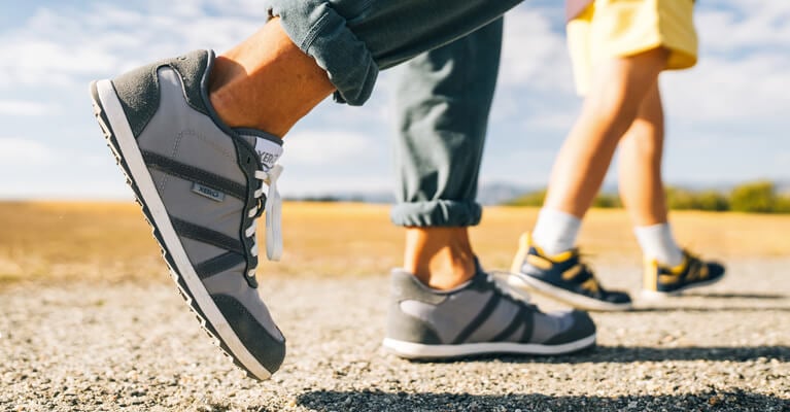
I want to know how far the black and yellow sneaker at column 562, row 279 is from the camera. (Unit: inches) 57.1 inches
Work out how far the spot at column 458, row 242 is from the camera's viewpoint. (Unit: inches) 44.1 inches
If I'm looking through this camera, how far away is the spot at column 430, row 319 (inches)? 43.8 inches
How far is the gray sneaker at column 199, row 196 to the white ankle sock at column 555, row 231 (inches)? 27.3 inches
What's the z-distance of the gray sneaker at column 199, row 196 from the camera (inches)? 35.8 inches
Report the point-to-point distance between the spot at column 620, row 33 and the black and yellow sneaker at column 562, row 279. (Unit: inches) 15.5 inches
Looking at this photo, is the spot at column 483, row 8 or the white ankle sock at column 555, row 231 farther from where the picture was taken? the white ankle sock at column 555, row 231
Let me know the depth of the spot at column 620, row 33. (Unit: inches) 56.8 inches
